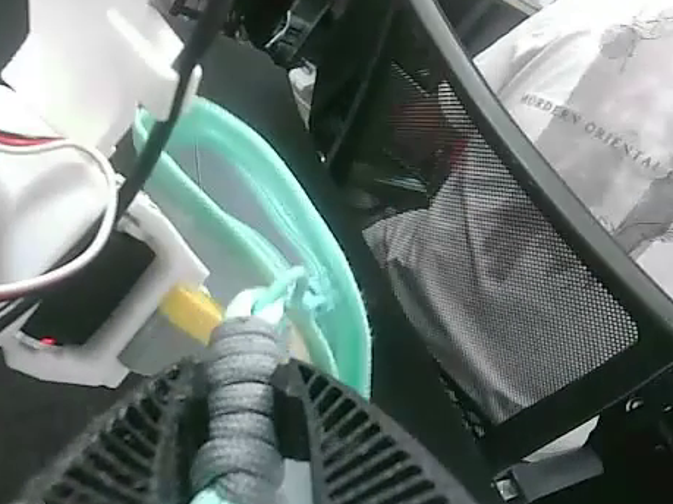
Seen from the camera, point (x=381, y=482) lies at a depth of 9.5 cm.
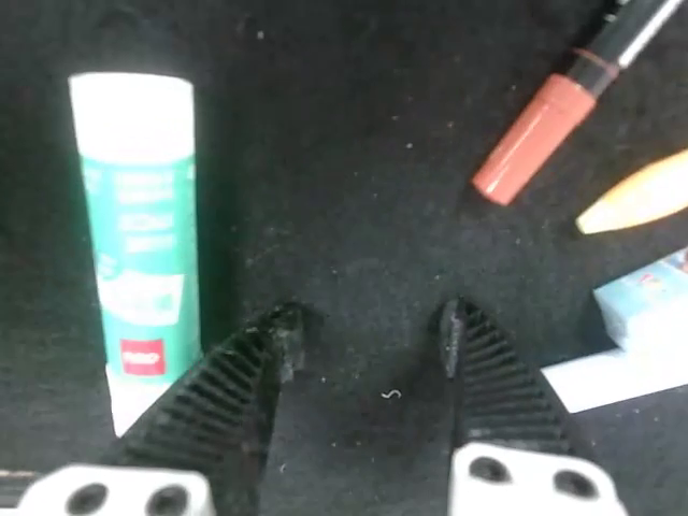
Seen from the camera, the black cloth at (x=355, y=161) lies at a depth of 10.3 cm.
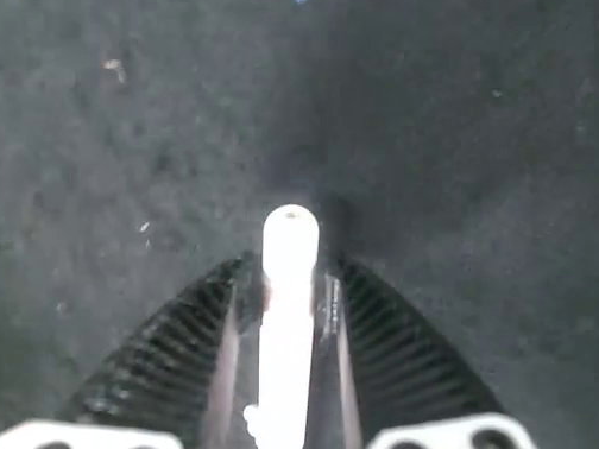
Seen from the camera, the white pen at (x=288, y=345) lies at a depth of 13.6 cm.
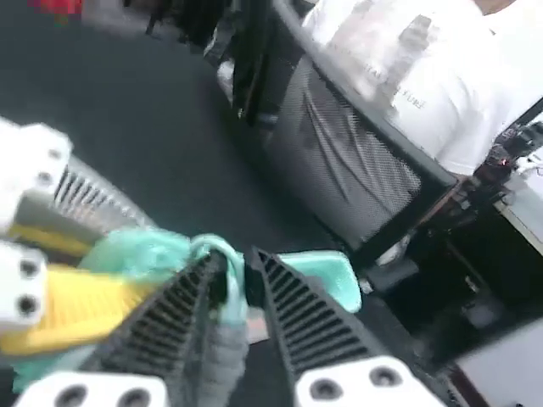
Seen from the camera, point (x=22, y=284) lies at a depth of 10.6 cm.
